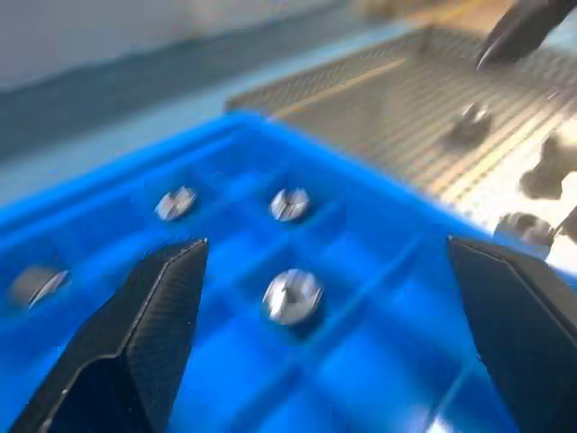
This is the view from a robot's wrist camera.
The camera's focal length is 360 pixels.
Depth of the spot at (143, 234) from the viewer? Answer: 0.242 m from the camera.
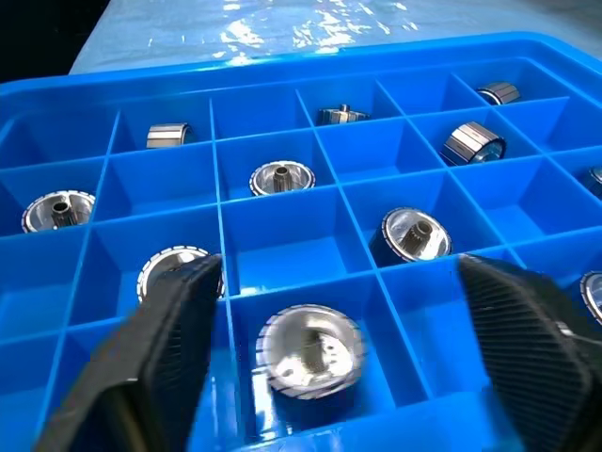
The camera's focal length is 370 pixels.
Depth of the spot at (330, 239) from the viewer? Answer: 0.187 m from the camera.
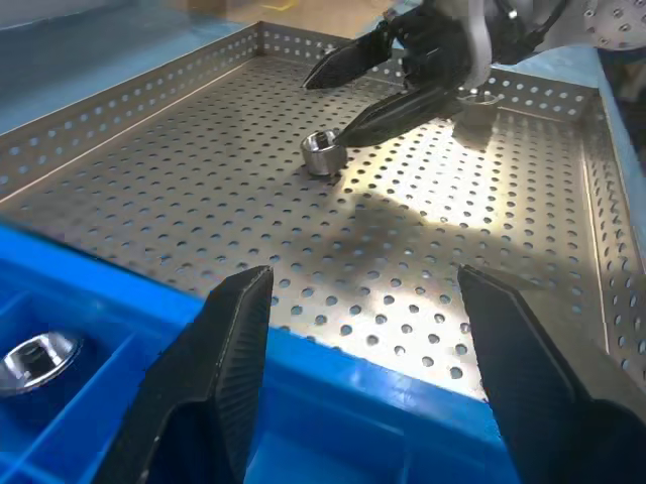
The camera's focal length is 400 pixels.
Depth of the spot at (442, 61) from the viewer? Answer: 0.247 m from the camera.
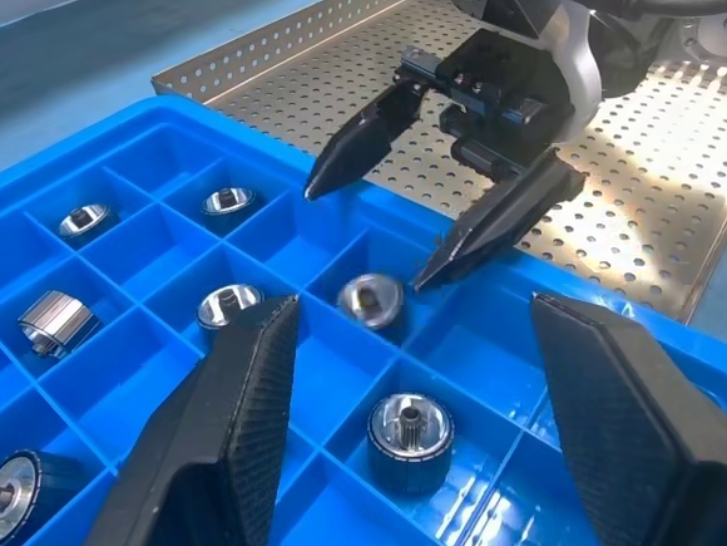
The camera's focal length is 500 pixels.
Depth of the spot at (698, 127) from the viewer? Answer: 0.388 m from the camera.
